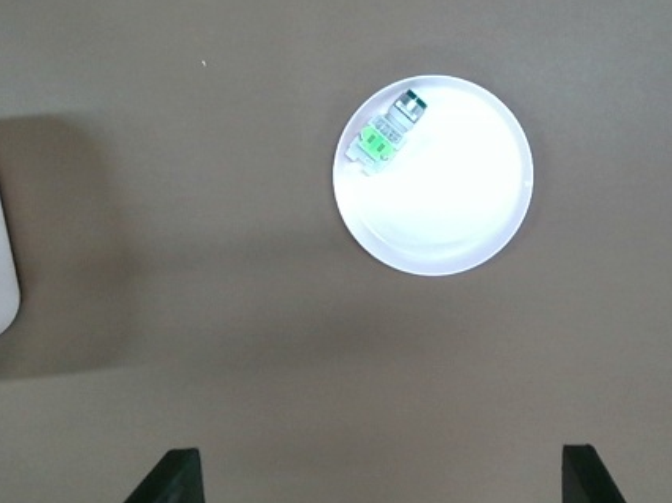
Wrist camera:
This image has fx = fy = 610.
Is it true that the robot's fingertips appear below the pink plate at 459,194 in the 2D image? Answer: Yes.
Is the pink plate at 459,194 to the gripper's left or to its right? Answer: It's right for the pink plate at 459,194.
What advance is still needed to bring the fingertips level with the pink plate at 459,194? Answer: Estimated 0.423 m.
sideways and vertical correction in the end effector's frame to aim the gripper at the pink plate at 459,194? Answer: Move the gripper 0.049 m right and 0.050 m up.
